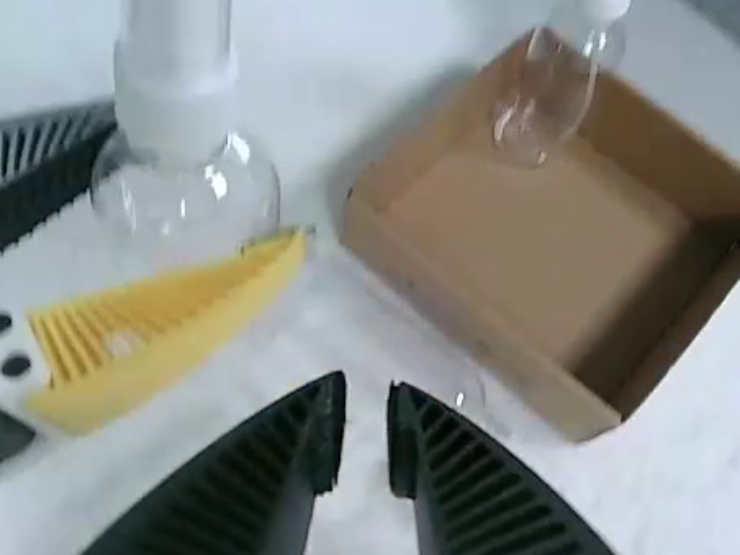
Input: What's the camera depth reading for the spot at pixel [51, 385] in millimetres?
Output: 150
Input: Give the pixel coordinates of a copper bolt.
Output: Not in the image.
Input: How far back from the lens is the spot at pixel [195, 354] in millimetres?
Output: 164
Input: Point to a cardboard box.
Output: [523, 239]
